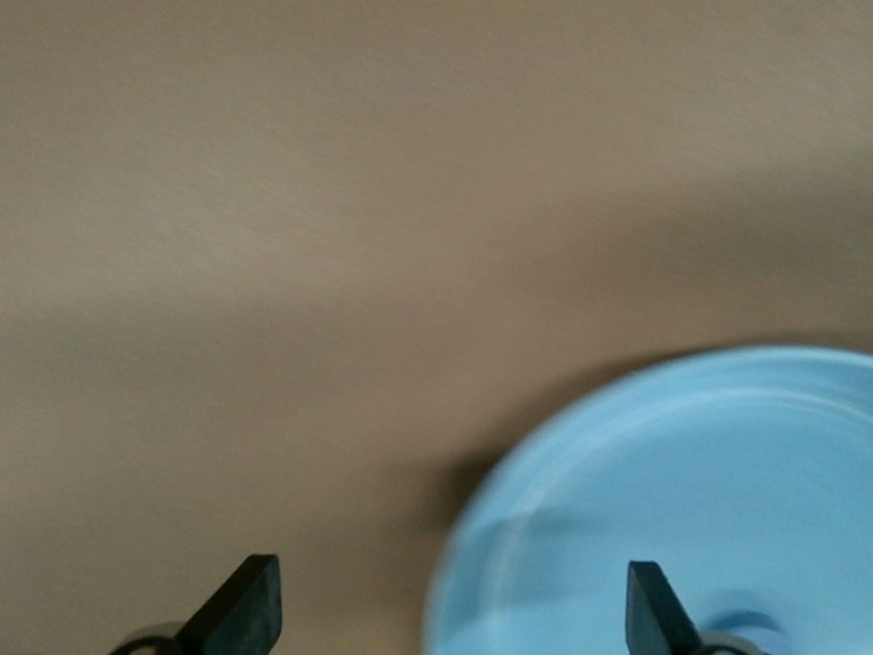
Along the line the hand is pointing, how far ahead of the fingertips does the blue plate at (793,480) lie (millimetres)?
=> 21
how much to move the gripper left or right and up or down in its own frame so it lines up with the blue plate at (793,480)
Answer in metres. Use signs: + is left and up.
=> (-0.105, 0.024)
